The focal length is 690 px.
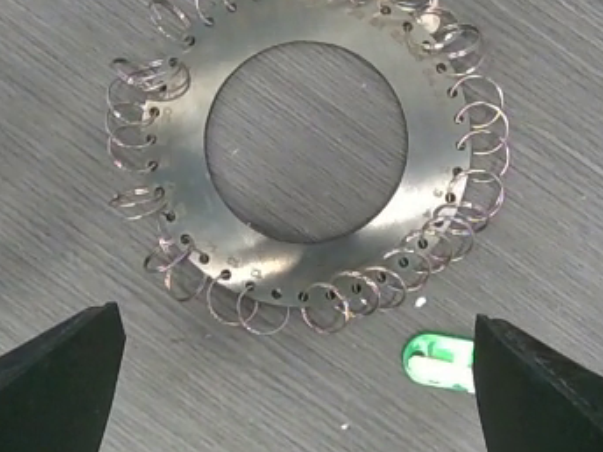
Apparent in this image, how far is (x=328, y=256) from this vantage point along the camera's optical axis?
0.290 metres

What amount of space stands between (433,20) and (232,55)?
8.8 centimetres

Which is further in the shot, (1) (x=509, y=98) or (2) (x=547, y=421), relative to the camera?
(1) (x=509, y=98)

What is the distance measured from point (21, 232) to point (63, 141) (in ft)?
0.141

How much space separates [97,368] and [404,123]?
194 mm

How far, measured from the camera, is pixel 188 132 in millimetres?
294

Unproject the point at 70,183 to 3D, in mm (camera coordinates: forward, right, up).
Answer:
(294, -98, 18)

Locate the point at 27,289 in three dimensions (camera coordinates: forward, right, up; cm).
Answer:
(29.2, -11.7, -2.7)

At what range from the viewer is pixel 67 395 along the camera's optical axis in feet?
0.391

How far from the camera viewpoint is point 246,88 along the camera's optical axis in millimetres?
297

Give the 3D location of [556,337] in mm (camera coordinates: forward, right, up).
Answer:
(291, 109, -48)

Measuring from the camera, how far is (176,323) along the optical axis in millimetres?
291

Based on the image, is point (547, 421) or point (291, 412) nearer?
point (547, 421)

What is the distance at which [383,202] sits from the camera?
29.4cm

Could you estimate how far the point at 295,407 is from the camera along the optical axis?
29.0cm

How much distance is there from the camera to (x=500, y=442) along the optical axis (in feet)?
0.420

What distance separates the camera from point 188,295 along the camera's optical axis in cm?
29.2

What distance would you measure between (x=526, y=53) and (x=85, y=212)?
20.2 cm

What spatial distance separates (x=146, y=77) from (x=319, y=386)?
15.1cm

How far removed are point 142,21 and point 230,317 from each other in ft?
0.435
